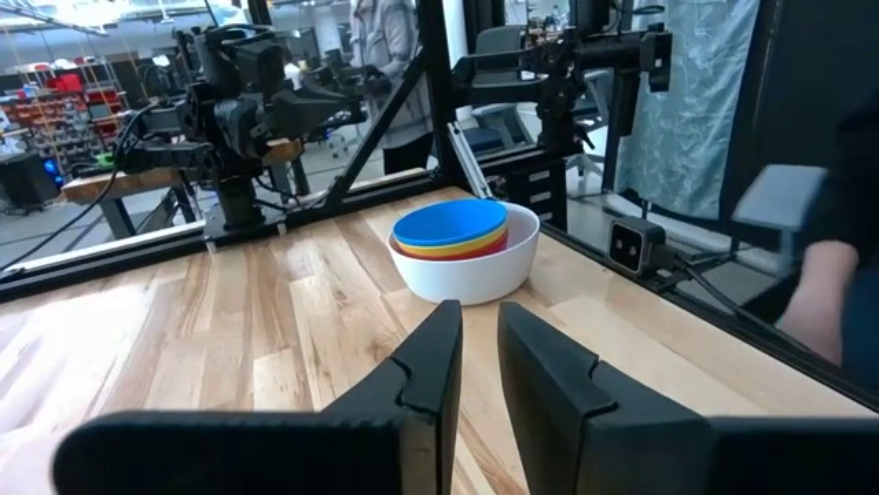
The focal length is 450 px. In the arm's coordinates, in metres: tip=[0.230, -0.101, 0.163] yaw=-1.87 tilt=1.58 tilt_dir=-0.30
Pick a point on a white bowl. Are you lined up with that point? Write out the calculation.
White bowl: pixel (471, 281)
Where the gripper would land if lowered straight down: below the picture
Gap right in the picture ≈ 0.001 m
Gap up in the picture ≈ 0.287 m
Picture right, in the arm's axes = (cos(yaw), sin(yaw)) = (cos(-1.87), sin(-1.87)) = (-0.295, -0.956)
Picture up, in the arm's axes = (-sin(yaw), cos(yaw)) = (0.956, -0.295)
Move = gap right · picture right + gap up · picture up = 0.001 · (-0.295, -0.956) + 0.287 · (0.956, -0.295) = (0.274, -0.086) m
New position = tip + move = (0.230, -0.101) + (0.274, -0.086) = (0.504, -0.187) m
Length of the move = √(0.274² + (-0.086)²) = 0.287 m
Lined up (within 0.02 m)? 0.287 ≥ 0.02, so no
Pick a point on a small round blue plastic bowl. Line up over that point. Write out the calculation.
Small round blue plastic bowl: pixel (449, 222)
Where the gripper would land if lowered straight down: below the picture
Gap right in the picture ≈ -0.016 m
Gap up in the picture ≈ 0.404 m
Picture right, in the arm's axes = (cos(yaw), sin(yaw)) = (cos(-1.87), sin(-1.87)) = (-0.295, -0.956)
Picture up, in the arm's axes = (-sin(yaw), cos(yaw)) = (0.956, -0.295)
Move = gap right · picture right + gap up · picture up = -0.016 · (-0.295, -0.956) + 0.404 · (0.956, -0.295) = (0.391, -0.104) m
New position = tip + move = (0.230, -0.101) + (0.391, -0.104) = (0.621, -0.205) m
Length of the move = √(0.391² + (-0.104)²) = 0.405 m
Lined up before the move (within 0.02 m)? 0.405 ≥ 0.02, so no
